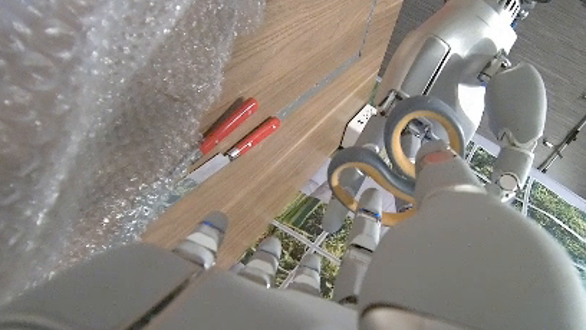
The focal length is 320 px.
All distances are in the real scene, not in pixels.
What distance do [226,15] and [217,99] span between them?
0.258ft

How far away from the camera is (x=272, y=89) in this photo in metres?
0.450

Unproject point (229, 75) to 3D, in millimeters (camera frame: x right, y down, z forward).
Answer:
(-61, -83, 363)

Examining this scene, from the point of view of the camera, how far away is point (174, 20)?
0.682ft

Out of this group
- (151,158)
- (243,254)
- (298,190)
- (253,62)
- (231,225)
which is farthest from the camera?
(298,190)

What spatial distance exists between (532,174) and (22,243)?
1.174m

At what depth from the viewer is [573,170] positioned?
162.9cm

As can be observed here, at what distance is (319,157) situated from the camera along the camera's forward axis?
788 millimetres

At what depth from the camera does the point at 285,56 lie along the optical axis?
441 millimetres

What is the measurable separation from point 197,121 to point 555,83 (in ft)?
6.433

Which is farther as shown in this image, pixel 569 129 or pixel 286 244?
pixel 569 129

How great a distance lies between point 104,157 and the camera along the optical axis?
0.272 metres

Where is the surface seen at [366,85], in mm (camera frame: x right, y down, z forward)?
(203, -194, 861)

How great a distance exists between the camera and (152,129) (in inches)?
11.96

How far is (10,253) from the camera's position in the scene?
14.6cm

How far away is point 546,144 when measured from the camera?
167.3 cm

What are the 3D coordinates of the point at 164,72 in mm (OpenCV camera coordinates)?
(-95, -63, 282)

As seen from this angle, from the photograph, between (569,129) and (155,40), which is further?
(569,129)

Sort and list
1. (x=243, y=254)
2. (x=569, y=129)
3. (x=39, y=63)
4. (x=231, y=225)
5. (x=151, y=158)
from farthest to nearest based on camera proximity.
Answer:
(x=569, y=129)
(x=243, y=254)
(x=231, y=225)
(x=151, y=158)
(x=39, y=63)

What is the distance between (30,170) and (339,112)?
0.667 metres

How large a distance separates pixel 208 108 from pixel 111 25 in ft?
0.675

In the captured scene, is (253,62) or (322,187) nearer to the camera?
(253,62)

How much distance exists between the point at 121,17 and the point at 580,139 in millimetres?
2191
